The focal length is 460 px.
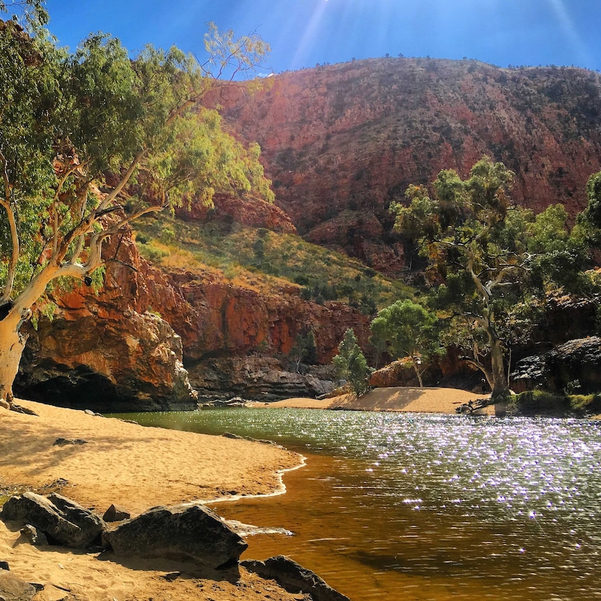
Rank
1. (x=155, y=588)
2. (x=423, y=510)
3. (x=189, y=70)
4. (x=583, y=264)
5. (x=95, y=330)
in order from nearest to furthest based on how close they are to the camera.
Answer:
(x=155, y=588)
(x=423, y=510)
(x=189, y=70)
(x=583, y=264)
(x=95, y=330)

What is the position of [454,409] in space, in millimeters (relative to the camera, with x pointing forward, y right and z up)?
(36156, 12128, -8608)

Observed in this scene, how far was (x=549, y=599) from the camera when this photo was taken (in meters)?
4.30

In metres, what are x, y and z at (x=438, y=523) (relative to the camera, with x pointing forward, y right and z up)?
(6.60, 1.98, -3.22)

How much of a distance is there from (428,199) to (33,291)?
2834 centimetres

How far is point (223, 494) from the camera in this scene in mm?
8469

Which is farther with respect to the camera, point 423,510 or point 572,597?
point 423,510

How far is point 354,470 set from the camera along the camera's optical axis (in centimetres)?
1077

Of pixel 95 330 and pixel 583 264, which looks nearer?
pixel 583 264

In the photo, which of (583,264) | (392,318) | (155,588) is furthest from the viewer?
(392,318)

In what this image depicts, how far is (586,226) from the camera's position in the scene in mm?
30312

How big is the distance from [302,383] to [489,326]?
3387 cm

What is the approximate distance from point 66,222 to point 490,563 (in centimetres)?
1971

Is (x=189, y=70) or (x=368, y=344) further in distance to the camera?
(x=368, y=344)

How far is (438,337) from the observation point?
36.9m

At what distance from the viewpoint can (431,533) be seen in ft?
20.4

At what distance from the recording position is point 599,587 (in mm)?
4516

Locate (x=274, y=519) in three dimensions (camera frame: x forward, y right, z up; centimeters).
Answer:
(693, -40, -331)

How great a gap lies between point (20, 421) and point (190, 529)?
1064cm

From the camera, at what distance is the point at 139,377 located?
40406 millimetres

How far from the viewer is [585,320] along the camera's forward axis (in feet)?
99.3

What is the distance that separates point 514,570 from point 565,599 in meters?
0.75

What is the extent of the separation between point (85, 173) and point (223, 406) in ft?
115
